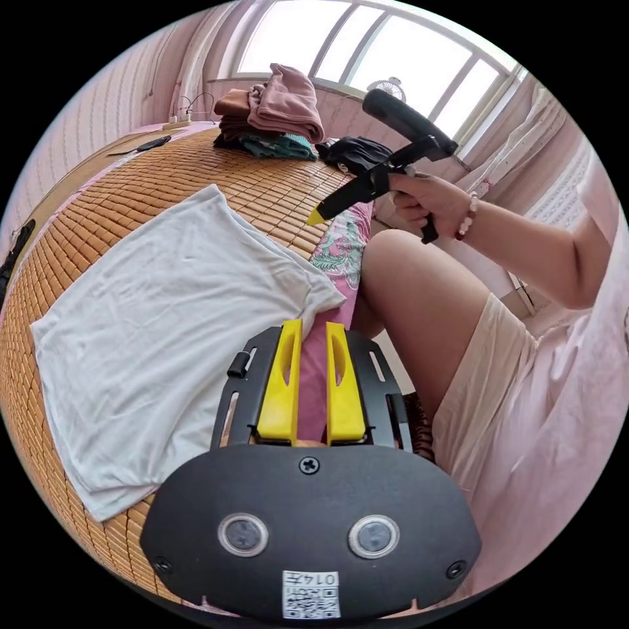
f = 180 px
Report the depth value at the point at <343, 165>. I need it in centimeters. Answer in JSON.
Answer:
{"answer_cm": 49.6}
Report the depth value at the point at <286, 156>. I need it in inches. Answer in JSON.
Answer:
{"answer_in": 17.3}
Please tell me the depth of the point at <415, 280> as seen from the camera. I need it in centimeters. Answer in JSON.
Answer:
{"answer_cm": 25.6}
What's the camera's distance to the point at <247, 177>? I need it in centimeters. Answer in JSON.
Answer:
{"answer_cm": 33.9}
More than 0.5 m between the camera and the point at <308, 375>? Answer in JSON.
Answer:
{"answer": false}
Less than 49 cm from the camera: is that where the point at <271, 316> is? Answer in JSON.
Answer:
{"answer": true}
